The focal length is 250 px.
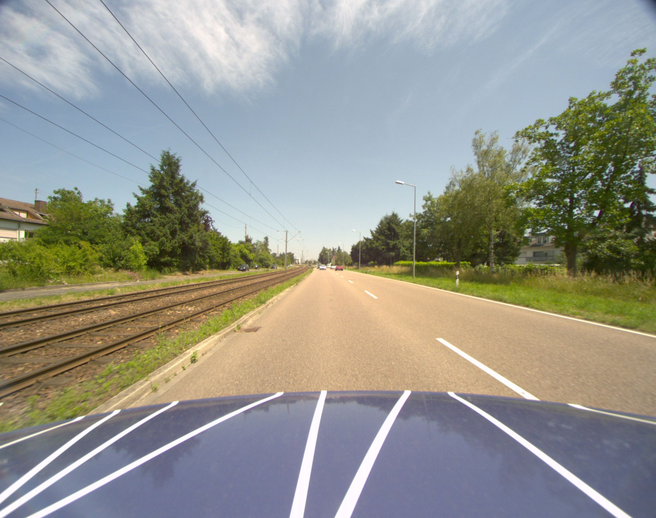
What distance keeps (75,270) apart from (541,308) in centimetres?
2617

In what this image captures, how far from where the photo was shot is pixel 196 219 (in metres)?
32.7

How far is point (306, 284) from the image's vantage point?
20.1 meters

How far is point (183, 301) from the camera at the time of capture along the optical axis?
33.9ft

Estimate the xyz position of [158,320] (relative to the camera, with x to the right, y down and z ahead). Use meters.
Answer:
(-5.10, 1.85, 7.29)

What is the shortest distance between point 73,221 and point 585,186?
45.8 meters

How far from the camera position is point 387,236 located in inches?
2545

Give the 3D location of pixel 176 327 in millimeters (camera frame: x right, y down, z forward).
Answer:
(-3834, 1737, 6136)

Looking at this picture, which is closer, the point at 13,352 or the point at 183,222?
the point at 13,352

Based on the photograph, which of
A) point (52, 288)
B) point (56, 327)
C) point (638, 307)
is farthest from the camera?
point (52, 288)

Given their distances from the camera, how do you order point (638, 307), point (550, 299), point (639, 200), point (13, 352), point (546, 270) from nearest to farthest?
point (13, 352)
point (638, 307)
point (550, 299)
point (639, 200)
point (546, 270)

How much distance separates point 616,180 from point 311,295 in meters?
18.6

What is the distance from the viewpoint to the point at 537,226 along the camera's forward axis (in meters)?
14.7

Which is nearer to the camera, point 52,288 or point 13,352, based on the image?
point 13,352

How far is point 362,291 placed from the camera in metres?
14.6

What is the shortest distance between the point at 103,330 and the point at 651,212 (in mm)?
27962

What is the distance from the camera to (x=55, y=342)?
5.17 m

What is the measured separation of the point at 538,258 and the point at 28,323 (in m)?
68.3

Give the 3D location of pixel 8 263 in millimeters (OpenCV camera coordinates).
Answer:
(-18106, 245, 13689)

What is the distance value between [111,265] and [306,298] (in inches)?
767

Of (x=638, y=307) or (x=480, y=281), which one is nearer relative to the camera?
(x=638, y=307)

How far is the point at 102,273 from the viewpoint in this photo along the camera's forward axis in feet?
63.0

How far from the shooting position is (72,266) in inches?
665
